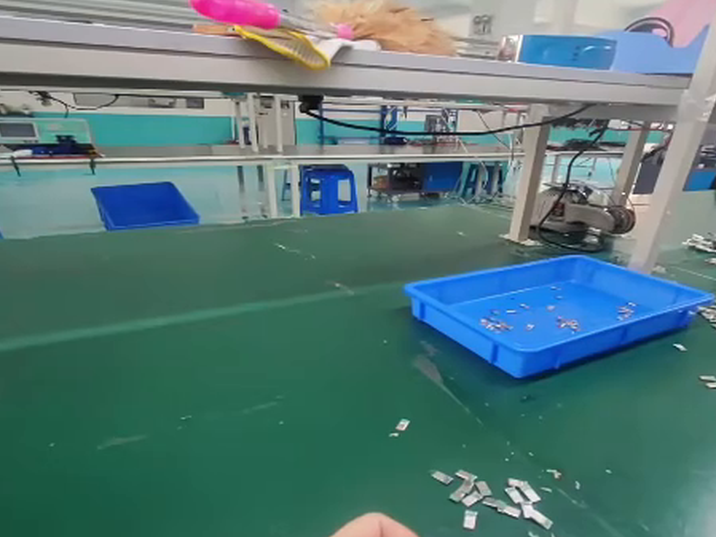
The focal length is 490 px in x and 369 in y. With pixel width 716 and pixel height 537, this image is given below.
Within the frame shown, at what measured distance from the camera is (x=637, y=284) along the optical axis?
769mm

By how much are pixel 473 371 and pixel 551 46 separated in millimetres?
599

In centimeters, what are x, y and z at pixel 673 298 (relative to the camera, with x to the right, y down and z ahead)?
(47.4, 6.1, 70.2)

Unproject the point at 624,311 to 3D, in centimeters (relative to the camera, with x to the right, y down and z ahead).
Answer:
(39.8, 8.5, 70.3)

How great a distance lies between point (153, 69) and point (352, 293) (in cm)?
46.5

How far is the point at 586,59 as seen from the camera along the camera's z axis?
664mm

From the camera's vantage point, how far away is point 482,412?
0.482 meters

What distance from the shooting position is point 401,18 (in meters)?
0.555

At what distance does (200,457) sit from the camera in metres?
0.434

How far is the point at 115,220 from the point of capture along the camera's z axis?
10.050ft

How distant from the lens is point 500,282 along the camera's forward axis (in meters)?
0.783

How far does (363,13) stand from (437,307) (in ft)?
1.488

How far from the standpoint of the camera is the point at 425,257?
39.12 inches

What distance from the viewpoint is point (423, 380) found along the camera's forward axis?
54.2 cm

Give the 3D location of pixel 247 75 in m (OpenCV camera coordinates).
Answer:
(-0.107, -0.253, 0.503)
